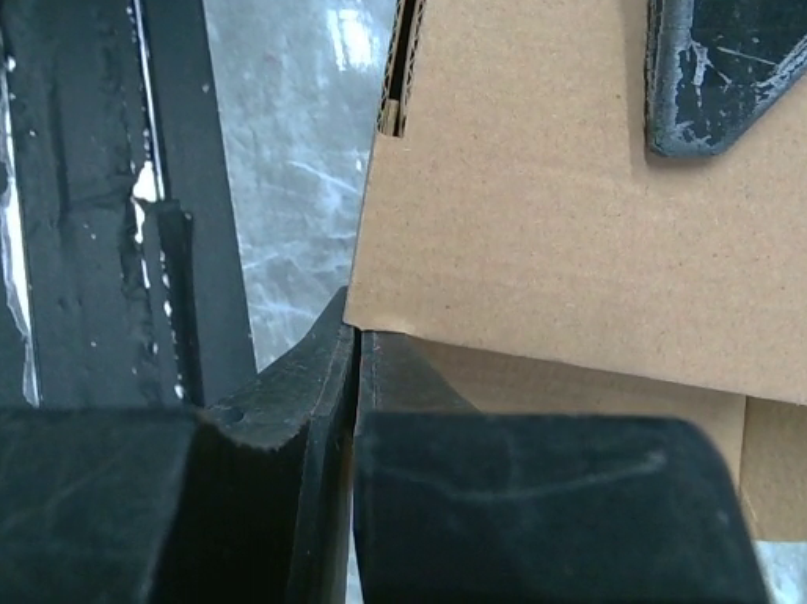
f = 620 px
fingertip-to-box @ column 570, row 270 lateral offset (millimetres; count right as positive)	+38
